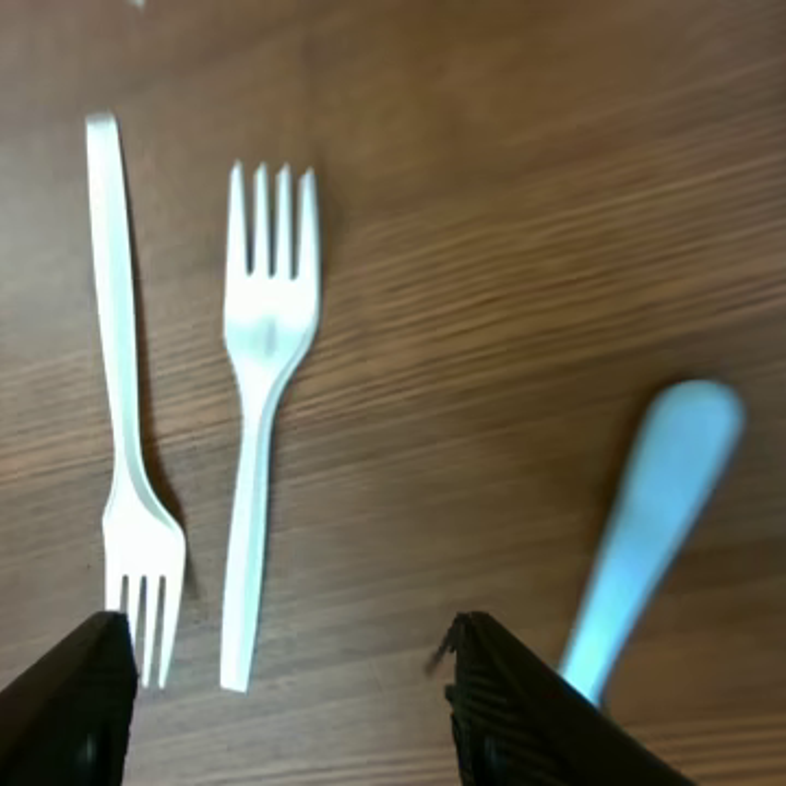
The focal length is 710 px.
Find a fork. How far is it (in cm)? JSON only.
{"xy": [269, 284], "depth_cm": 20.2}
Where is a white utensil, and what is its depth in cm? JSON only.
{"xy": [693, 426], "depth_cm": 18.9}
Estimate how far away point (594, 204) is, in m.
0.188
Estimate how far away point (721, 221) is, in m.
0.185
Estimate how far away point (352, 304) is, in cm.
20.4
